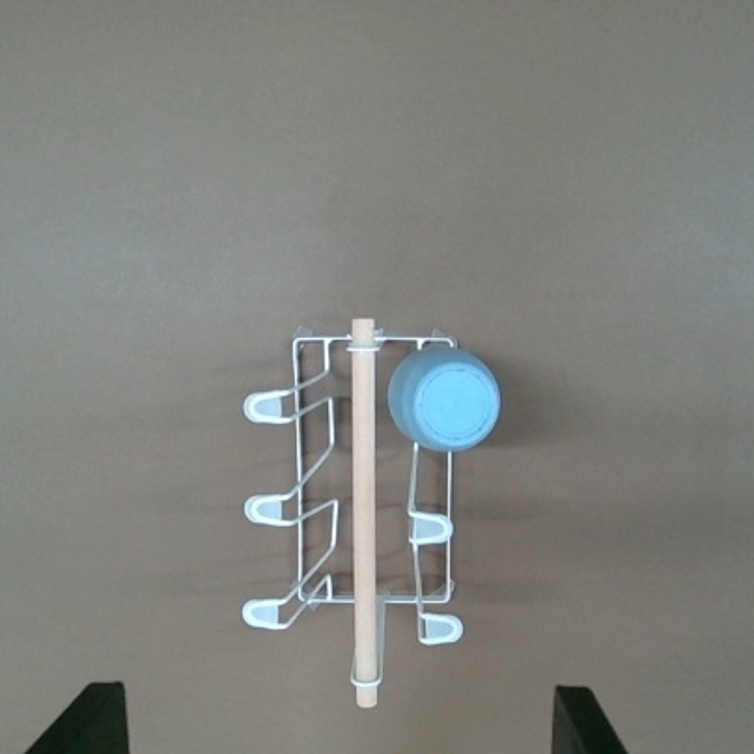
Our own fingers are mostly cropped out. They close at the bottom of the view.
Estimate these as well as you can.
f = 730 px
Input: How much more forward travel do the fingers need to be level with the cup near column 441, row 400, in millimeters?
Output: 291 millimeters
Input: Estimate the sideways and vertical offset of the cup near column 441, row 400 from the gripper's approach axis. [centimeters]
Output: Right by 4.5 centimeters / up by 7.1 centimeters
